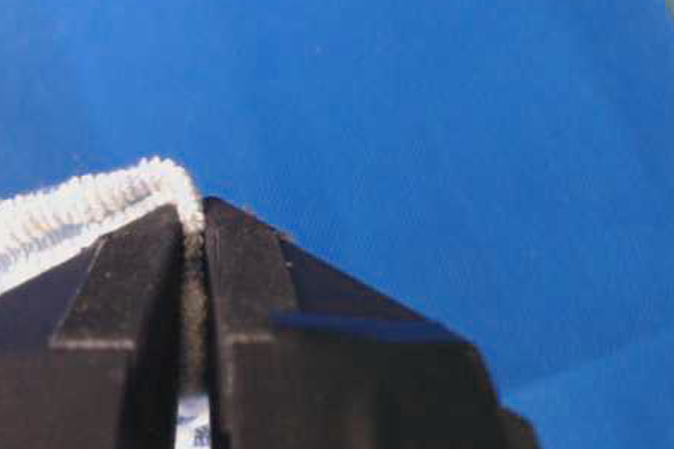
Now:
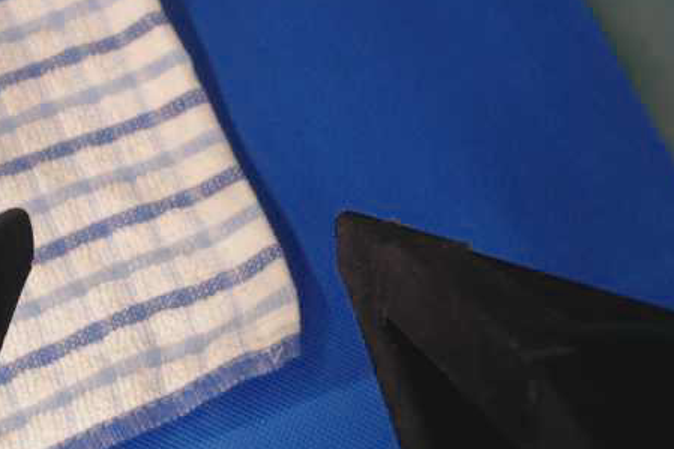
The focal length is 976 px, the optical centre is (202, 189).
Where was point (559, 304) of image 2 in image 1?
on the gripper
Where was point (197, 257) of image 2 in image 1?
hidden
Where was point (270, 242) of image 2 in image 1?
hidden
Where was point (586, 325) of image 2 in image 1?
on the gripper
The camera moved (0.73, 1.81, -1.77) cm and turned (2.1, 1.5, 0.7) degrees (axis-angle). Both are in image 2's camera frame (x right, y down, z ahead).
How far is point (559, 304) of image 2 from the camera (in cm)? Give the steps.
Same point in image 1: it moves with the camera, so can't triangulate
Depth ~ 9.8 cm
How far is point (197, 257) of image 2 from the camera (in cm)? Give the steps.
Same point in image 1: hidden, so can't triangulate
Depth ~ 29.1 cm
